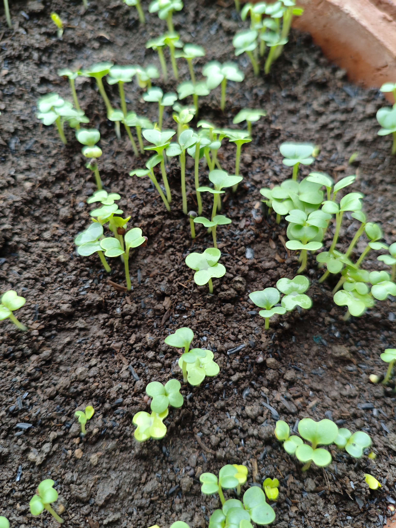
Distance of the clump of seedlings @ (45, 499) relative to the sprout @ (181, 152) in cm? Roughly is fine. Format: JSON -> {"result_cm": 16}
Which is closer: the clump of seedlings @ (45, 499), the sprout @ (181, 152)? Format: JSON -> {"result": "clump of seedlings"}
